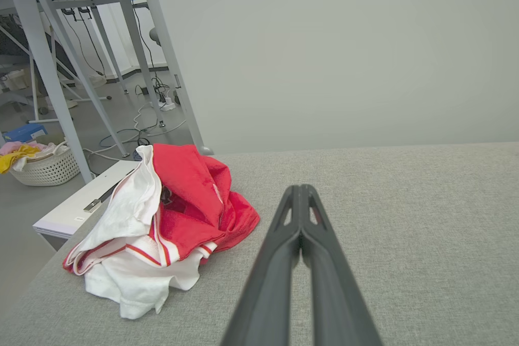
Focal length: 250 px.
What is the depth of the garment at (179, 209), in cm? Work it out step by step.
True size ≈ 18.8 cm
Edges: (113, 299), (216, 160)
Size in the image = sqrt((216 - 113)^2 + (299 - 160)^2) = 173 px
Depth = focal length * true size / size in the image = 250 * 18.8 / 173 = 27.2 cm
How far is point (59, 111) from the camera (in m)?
0.858
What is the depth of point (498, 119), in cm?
62.7
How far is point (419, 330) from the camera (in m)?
0.204
